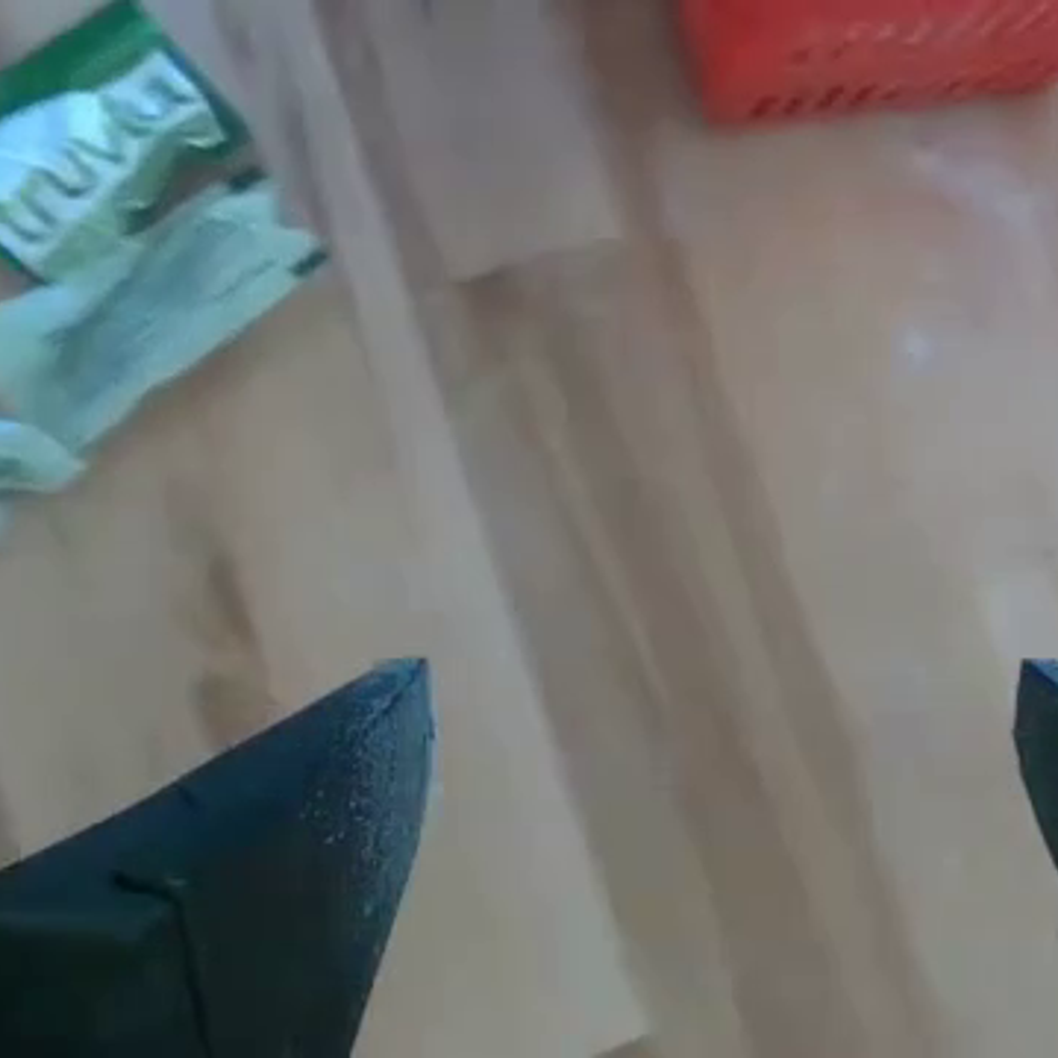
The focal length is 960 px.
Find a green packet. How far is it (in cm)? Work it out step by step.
Location: (54, 148)
Endpoints: (9, 69), (135, 224)
Size in the image = √((135 - 9)² + (224 - 69)²) = 200 px
Actual size ≈ 3.6 cm
Distance = focal length · actual size / size in the image = 960 · 3.6 / 200 = 17.3 cm
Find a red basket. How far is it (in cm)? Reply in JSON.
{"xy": [792, 57], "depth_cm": 16.7}
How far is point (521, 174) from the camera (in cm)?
18.8
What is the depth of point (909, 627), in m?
0.19
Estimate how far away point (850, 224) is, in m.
0.20
